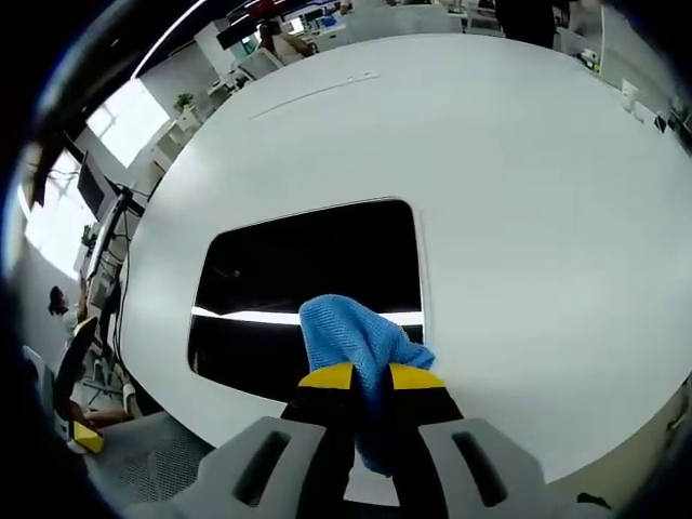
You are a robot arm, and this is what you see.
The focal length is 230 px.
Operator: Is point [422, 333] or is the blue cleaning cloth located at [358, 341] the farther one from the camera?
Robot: Point [422, 333]
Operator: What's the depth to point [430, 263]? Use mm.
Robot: 146mm
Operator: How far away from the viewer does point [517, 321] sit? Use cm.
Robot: 11.4cm
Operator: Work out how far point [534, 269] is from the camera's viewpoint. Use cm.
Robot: 12.2cm
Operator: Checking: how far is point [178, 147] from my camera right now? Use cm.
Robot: 237.9cm
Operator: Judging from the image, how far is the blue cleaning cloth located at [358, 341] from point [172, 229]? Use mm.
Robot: 375mm
